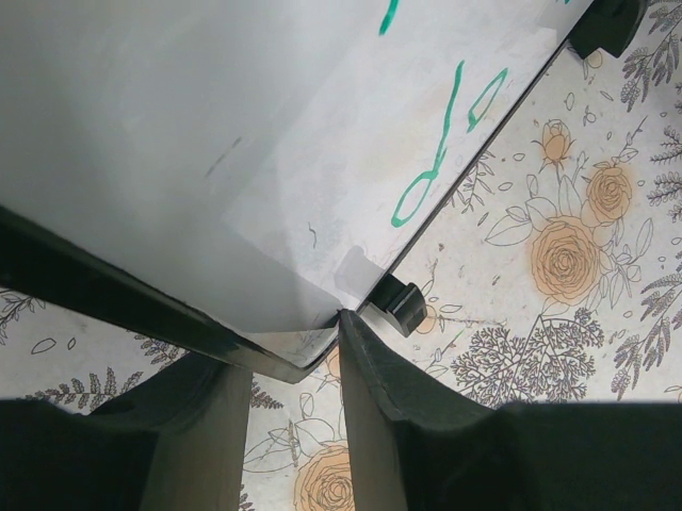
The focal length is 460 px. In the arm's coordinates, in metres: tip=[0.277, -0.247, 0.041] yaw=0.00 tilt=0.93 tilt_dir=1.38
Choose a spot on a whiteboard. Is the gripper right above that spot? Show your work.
Whiteboard: at (234, 138)
Going straight down, the gripper lands at: (298, 317)
Offset right in the image: about -0.030 m
Offset up in the image: about 0.029 m
Image right, in the arm's axes = (cos(yaw), sin(yaw)) = (cos(0.00), sin(0.00)) = (1.000, 0.000)
Image up, in the arm's axes = (-sin(yaw), cos(yaw)) = (0.000, 1.000)
Move = offset right * image right + offset up * image up = -0.030 * (1.000, 0.000) + 0.029 * (0.000, 1.000) = (-0.030, 0.029) m
Goal = tip + move = (0.277, -0.247) + (-0.030, 0.029) = (0.247, -0.218) m
Distance to move = sqrt((-0.030)^2 + 0.029^2) = 0.042 m
Lined up (within 0.02 m)? 0.042 >= 0.02, so no
